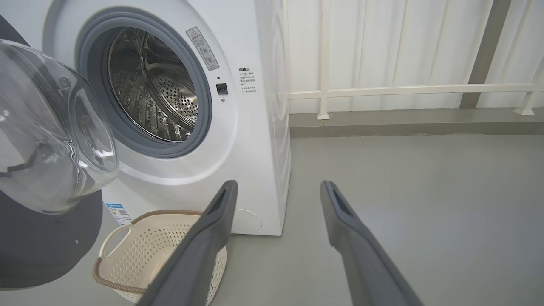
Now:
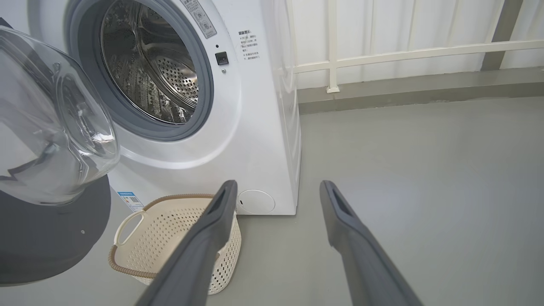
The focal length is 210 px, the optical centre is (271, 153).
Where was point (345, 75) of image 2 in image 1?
[335, 104]
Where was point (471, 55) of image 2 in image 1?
[450, 94]
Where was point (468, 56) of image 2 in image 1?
[448, 95]
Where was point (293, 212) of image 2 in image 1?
[279, 233]
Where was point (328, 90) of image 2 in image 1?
[318, 117]
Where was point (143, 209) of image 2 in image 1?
[131, 222]
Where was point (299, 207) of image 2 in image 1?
[285, 228]
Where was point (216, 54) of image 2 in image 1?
[217, 85]
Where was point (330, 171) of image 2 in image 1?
[317, 195]
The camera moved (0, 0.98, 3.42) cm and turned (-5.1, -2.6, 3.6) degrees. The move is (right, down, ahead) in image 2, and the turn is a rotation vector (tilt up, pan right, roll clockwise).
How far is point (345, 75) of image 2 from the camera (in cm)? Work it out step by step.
Same point in image 1: (335, 104)
Lens distortion: small
With the camera's turn undone = (335, 104) rotated by (5.1, 2.6, -3.6) degrees = (343, 78)
Disparity in y = 78 - 75 = 3 px, too small to triangulate
Depth by eye ≈ 116.5 cm
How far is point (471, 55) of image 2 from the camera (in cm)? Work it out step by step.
Same point in image 1: (450, 94)
Lens distortion: too large to triangulate
Depth by eye ≈ 99.2 cm
